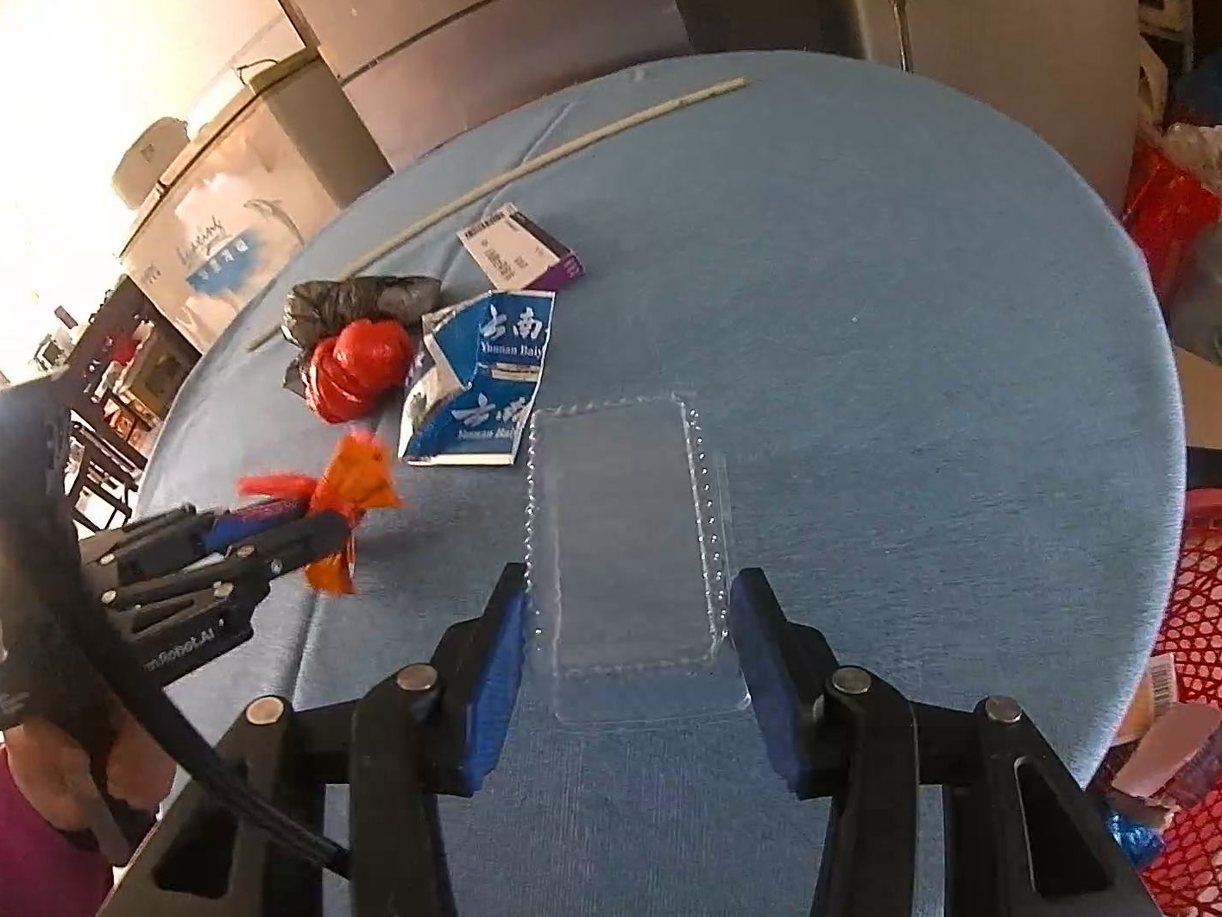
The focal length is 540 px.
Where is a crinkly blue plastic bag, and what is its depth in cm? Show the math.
Pixel: (477, 368)
Endpoints: (463, 463), (487, 294)
Size in the image = √((487 - 463)² + (463 - 294)²) = 171 px
True size ≈ 7.9 cm
Distance from the camera = focal length · true size / size in the image = 540 · 7.9 / 171 = 24.9 cm
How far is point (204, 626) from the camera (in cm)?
11.4
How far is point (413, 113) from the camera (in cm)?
72.6
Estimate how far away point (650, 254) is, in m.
0.29
